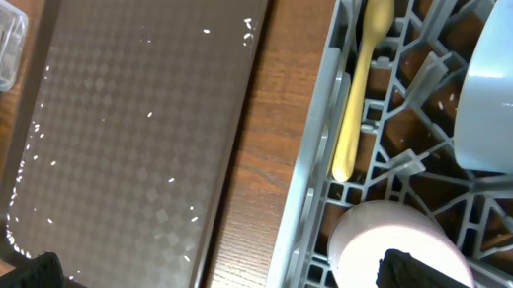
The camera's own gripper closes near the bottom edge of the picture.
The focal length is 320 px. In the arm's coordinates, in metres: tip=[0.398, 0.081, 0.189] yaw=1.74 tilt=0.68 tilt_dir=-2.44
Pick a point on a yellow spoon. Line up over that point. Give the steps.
Yellow spoon: at (379, 11)
Where the gripper would land: (278, 246)
Offset right in the image ≈ 0.066 m
Offset up in the image ≈ 0.162 m
Image right, in the arm's axes = (cos(yaw), sin(yaw)) = (cos(1.74), sin(1.74)) = (-0.168, 0.986)
Image up, in the arm's axes = (-sin(yaw), cos(yaw)) = (-0.986, -0.168)
Move = offset right * image right + offset up * image up = 0.066 * (-0.168, 0.986) + 0.162 * (-0.986, -0.168) = (-0.171, 0.038) m
Target = tip + move = (0.398, 0.081) + (-0.171, 0.038) = (0.227, 0.119) m
Distance to move = sqrt((-0.171)^2 + 0.038^2) = 0.175 m
Lined up before the move (within 0.02 m)? 0.175 >= 0.02, so no
